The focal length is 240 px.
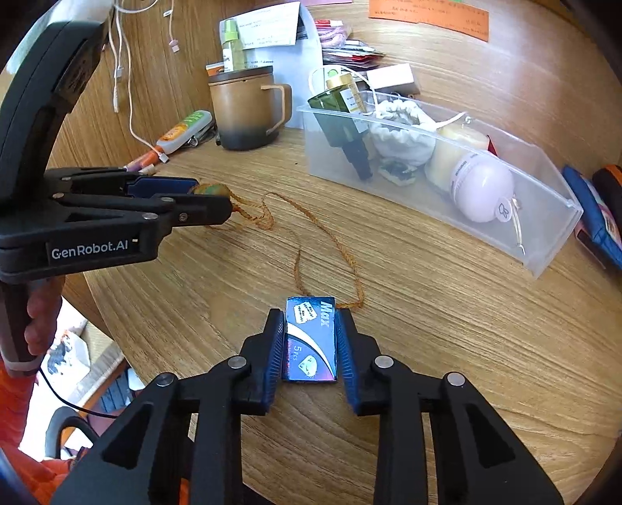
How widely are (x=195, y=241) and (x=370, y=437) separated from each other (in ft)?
0.597

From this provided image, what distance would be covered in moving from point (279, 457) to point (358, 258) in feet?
0.427

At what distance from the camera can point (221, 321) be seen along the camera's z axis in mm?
132

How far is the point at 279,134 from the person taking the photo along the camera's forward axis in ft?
1.115

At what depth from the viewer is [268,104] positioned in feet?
0.858

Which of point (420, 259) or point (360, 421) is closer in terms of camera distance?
point (360, 421)

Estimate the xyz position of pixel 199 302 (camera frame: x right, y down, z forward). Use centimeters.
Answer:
(-6.9, 2.8, 14.1)

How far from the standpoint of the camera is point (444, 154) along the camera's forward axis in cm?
14.0

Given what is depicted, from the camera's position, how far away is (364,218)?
0.625 feet

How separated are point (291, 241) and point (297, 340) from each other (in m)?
0.081

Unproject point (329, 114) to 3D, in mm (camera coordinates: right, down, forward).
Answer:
(19, -119, 173)

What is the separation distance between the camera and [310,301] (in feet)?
0.420

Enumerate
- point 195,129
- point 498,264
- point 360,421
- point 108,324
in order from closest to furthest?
point 360,421
point 108,324
point 498,264
point 195,129

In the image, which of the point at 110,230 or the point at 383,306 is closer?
the point at 110,230

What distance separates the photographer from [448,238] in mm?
172

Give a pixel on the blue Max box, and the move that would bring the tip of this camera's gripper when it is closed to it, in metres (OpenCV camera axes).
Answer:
(311, 342), offset (0.001, 0.005, -0.016)

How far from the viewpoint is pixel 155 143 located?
1.055 ft

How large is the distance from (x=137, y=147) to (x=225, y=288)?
1.109 feet
